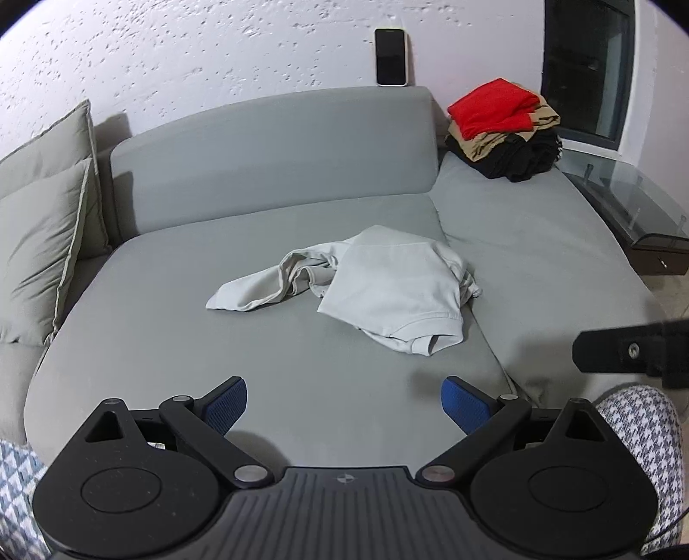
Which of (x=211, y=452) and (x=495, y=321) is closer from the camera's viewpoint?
(x=211, y=452)

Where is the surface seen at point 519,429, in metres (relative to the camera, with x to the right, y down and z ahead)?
(0.050, 0.037, 0.079)

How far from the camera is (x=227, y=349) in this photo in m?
0.382

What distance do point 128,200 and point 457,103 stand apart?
2.833ft

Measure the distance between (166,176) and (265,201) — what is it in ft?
0.915

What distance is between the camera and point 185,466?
5.7cm

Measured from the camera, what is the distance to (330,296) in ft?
1.295

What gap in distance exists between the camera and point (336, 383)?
330 millimetres

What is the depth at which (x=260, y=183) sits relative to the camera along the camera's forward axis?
2.160 feet

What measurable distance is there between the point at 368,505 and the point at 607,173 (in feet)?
3.497

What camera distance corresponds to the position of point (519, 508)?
44 mm

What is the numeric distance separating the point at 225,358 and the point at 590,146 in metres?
1.209

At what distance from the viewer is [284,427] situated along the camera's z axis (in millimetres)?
295

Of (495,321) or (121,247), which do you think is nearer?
(495,321)

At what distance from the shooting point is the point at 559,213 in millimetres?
426

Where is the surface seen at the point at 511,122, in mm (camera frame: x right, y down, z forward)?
(318, -351, 492)

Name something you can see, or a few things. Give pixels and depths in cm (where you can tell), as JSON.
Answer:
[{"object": "phone", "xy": [391, 57], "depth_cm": 57.7}, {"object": "crumpled light grey shirt", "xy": [370, 282], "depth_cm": 38.4}, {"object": "glass side table", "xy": [637, 203]}, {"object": "grey sofa seat", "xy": [215, 353], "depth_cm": 37.7}]

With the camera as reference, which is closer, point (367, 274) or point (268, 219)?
point (367, 274)
